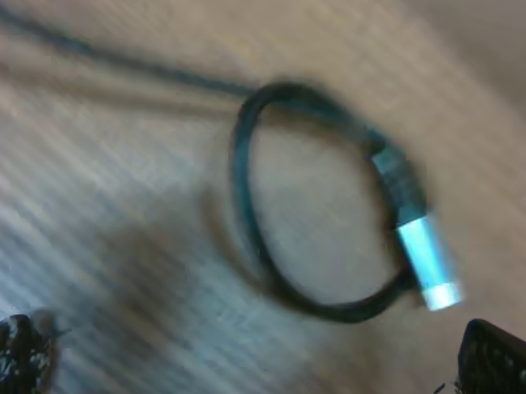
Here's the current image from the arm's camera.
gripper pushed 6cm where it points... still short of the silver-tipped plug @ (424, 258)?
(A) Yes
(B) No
(B)

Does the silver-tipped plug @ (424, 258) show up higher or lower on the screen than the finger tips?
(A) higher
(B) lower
(A)

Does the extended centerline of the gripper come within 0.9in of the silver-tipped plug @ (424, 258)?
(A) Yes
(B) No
(B)

